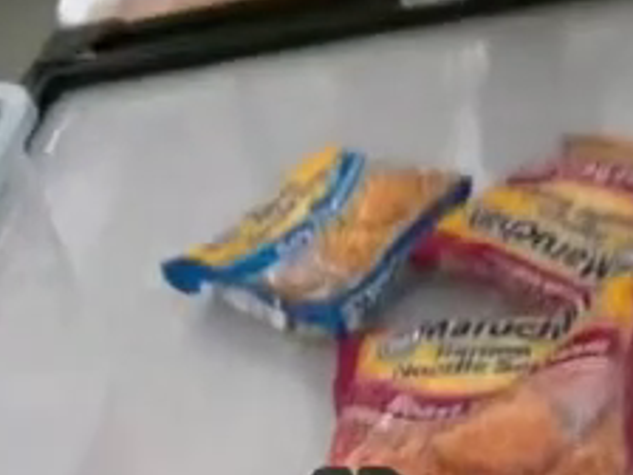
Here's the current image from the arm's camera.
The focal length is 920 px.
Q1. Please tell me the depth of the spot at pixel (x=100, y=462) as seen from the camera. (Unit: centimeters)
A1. The spot at pixel (x=100, y=462) appears at a camera distance of 41.6 centimeters.

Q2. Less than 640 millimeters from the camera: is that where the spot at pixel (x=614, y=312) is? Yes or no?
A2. yes

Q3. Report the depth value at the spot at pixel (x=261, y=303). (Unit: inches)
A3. The camera sees the spot at pixel (x=261, y=303) at a depth of 17.5 inches.

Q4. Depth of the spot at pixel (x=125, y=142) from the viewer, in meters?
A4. The range from the camera to the spot at pixel (x=125, y=142) is 0.659 meters.

